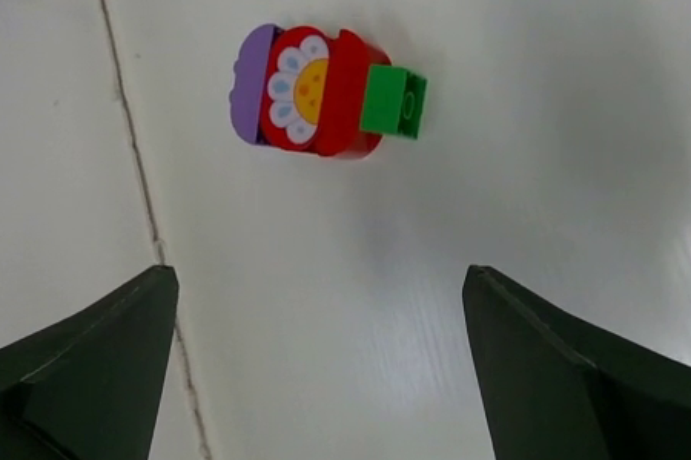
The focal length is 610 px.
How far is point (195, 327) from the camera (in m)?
0.37
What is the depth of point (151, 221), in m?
0.39
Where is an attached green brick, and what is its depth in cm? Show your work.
Position in the image: (395, 89)
Opposite edges: (388, 133), (399, 68)
Apparent size = √((399 − 388)² + (133 − 68)²) = 66 px
True size ≈ 3.0 cm
Distance from the camera = focal length × true size ÷ apparent size = 610 × 3.0 ÷ 66 = 27.7 cm
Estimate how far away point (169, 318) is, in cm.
14.7
